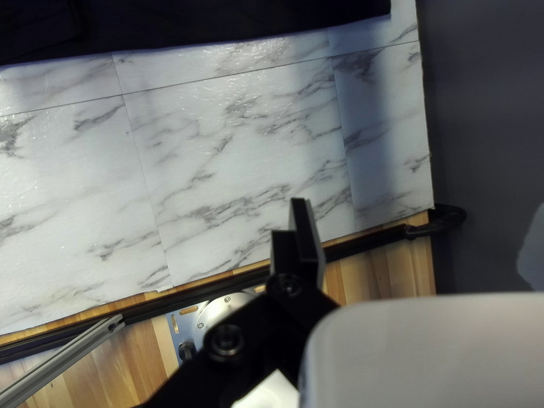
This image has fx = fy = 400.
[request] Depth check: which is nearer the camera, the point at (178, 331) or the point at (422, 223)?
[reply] The point at (178, 331)
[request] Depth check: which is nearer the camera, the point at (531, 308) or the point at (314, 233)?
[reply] The point at (531, 308)
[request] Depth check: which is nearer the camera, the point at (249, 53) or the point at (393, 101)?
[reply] The point at (249, 53)
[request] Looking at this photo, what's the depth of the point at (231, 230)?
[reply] 589 millimetres
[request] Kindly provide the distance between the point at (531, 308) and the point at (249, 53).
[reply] 534 millimetres
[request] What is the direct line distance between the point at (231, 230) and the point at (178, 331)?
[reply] 171 millimetres
